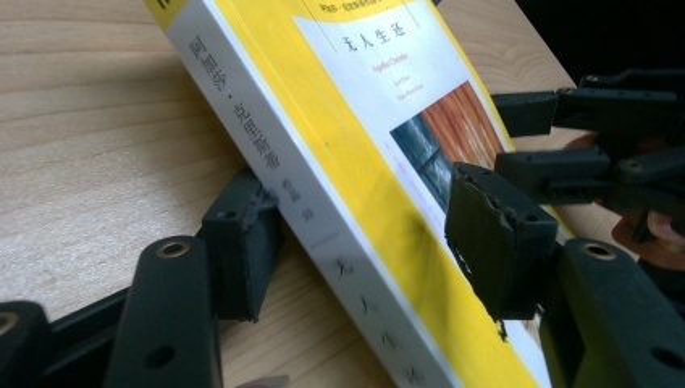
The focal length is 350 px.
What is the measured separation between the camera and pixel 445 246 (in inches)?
4.75

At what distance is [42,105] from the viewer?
8.7 cm

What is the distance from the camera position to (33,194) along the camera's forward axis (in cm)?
7.8

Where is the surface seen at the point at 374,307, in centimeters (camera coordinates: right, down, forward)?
(0.9, 3.1, 9.6)

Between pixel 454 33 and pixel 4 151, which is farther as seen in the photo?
pixel 454 33

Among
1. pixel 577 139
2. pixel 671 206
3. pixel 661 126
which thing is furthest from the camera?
pixel 577 139

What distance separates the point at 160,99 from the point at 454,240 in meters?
0.10

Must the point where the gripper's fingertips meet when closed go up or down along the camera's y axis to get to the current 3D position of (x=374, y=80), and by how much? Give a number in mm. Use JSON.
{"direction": "up", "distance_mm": 39}

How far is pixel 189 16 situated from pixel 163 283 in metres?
0.06

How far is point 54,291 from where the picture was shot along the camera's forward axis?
0.07 meters

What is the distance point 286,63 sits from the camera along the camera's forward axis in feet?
0.31

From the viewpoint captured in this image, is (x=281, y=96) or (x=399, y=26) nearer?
(x=281, y=96)

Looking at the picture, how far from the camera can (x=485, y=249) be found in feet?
0.26

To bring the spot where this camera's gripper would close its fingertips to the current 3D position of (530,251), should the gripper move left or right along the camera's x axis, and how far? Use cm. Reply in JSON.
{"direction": "right", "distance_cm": 3.2}

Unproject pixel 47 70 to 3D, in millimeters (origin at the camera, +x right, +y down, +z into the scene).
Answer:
(-78, -33, 92)

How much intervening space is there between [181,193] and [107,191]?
0.057ft

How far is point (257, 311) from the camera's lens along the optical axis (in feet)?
0.26

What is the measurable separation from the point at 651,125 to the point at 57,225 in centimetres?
24.0

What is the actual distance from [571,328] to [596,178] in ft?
0.35

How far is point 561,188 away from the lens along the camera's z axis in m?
0.14

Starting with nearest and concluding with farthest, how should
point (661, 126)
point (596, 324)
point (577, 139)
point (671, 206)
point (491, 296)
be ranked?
point (596, 324), point (491, 296), point (671, 206), point (661, 126), point (577, 139)

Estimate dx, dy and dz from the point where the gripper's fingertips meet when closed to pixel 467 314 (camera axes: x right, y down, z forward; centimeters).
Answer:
(3.5, 4.3, 0.4)

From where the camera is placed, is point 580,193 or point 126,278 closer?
point 126,278

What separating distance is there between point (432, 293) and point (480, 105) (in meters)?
0.11

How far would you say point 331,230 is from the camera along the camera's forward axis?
0.09 metres

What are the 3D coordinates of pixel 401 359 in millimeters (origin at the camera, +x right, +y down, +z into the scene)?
(16, 45, 95)

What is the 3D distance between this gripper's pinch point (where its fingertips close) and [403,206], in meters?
0.02
